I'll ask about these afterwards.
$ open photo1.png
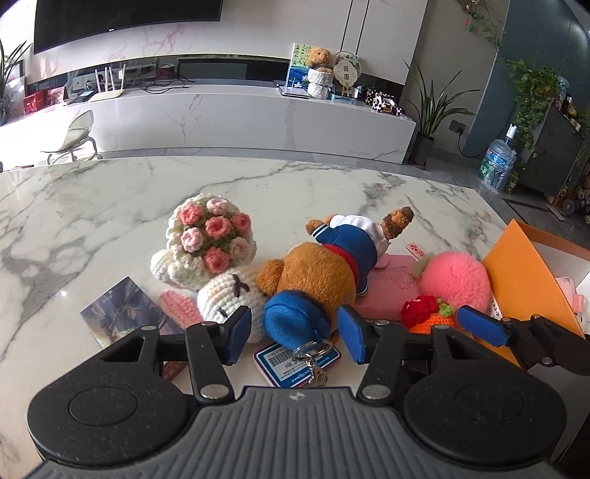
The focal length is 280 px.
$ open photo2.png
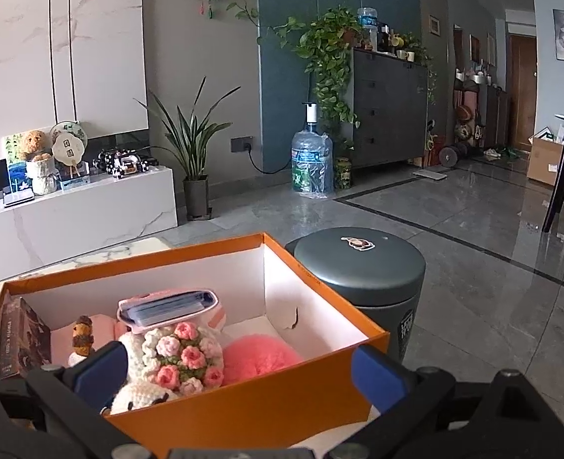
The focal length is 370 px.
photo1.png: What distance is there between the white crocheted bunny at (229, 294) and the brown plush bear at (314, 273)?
57 millimetres
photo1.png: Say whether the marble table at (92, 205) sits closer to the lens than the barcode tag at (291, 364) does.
no
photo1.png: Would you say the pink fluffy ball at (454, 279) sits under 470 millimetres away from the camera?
yes
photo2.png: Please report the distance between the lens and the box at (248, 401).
200 millimetres
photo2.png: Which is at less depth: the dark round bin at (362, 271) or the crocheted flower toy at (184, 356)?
the crocheted flower toy
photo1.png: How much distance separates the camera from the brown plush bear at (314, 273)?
176 millimetres
